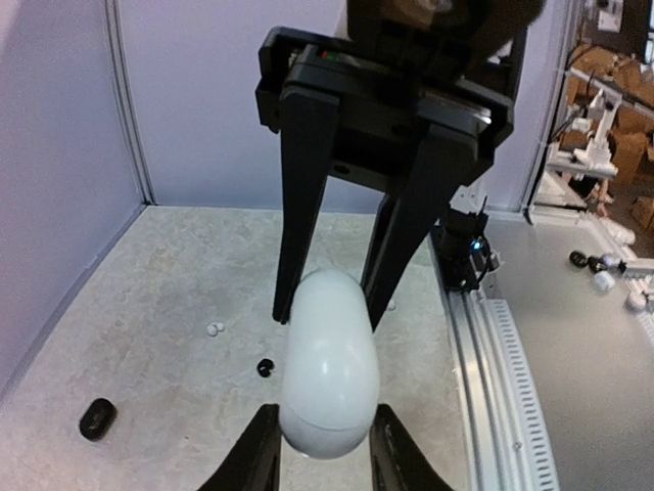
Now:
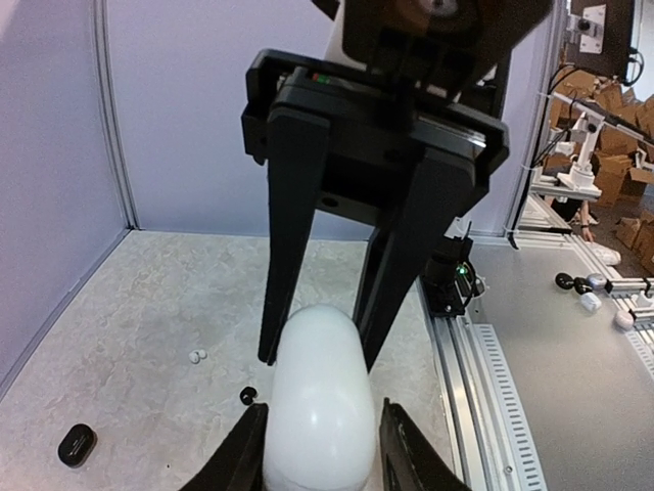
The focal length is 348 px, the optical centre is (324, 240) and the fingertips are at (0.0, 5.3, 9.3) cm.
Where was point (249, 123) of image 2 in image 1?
[263, 97]
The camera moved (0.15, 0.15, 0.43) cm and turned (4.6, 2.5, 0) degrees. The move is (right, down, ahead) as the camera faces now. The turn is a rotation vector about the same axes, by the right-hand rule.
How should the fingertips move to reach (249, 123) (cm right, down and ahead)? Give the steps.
Match in image 1: (263, 97)
Lens distortion: small
With the camera's turn undone = (263, 97) rotated by (-4.6, -2.5, 0) degrees = (249, 128)
Shift in y = 128 − 123 = 5 px, too small to triangulate
Depth by eye ≈ 13.1 cm
Right of the camera ≈ -3.0 cm
Down from the camera ≈ -4.7 cm
From the fingertips = (right, down, depth) − fingertips = (-3.0, -4.7, 13.1) − (0.0, 5.3, 9.3) = (-3.0, -10.0, 3.8) cm
Would the fingertips close on that exact spot? no
